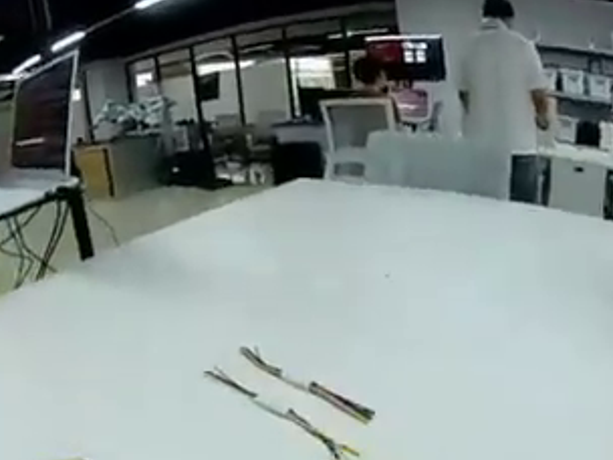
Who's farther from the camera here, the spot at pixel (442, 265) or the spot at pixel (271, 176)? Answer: the spot at pixel (271, 176)
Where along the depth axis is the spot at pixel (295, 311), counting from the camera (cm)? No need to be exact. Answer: approximately 52 centimetres
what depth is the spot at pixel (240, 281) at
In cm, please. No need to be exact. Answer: approximately 61 centimetres
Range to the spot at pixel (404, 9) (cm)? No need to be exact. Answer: approximately 506 centimetres
